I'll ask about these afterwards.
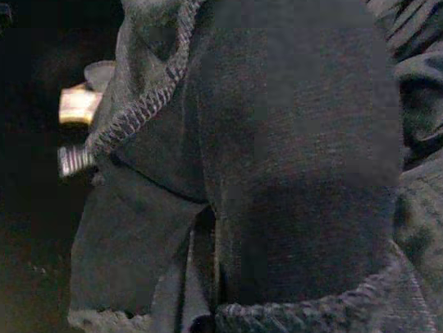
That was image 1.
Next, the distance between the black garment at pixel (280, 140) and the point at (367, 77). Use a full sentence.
The actual distance between the black garment at pixel (280, 140) and the point at (367, 77) is close to 23 mm.
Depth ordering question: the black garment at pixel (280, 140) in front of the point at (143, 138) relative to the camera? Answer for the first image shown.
Yes
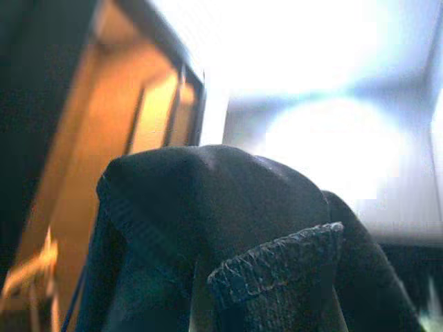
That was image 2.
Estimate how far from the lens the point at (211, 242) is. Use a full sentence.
The camera sees the point at (211, 242) at a depth of 77 mm.
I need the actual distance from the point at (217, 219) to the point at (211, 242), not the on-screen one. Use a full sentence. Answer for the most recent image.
Measured point to point, the point at (217, 219) and the point at (211, 242) are 6 mm apart.
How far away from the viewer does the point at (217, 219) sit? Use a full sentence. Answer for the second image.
The range from the camera to the point at (217, 219) is 80 mm.
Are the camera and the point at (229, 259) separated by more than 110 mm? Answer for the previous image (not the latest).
No
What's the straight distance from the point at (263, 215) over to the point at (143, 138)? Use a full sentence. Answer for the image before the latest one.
A straight line from the point at (263, 215) to the point at (143, 138) would be 69 mm long.
